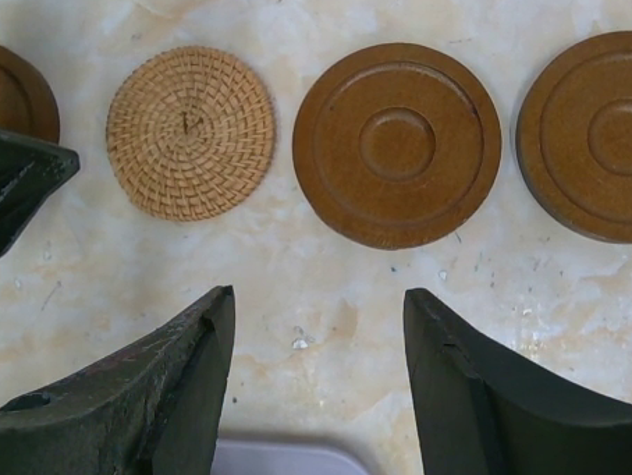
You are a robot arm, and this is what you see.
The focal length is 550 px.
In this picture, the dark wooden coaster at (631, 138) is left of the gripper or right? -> Right.
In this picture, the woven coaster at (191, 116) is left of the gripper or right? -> Left.
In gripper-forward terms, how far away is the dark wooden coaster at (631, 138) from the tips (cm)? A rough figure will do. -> Roughly 13 cm.
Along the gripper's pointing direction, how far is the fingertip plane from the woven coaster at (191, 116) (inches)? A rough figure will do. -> Roughly 6 in.
